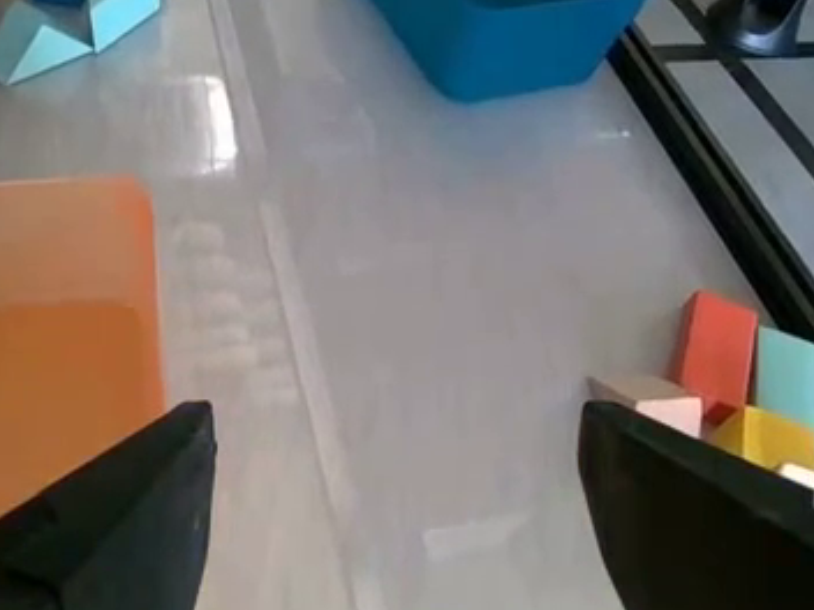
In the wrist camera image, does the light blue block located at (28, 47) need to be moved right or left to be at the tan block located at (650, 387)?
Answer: right
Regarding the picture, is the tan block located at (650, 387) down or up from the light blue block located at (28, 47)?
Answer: down
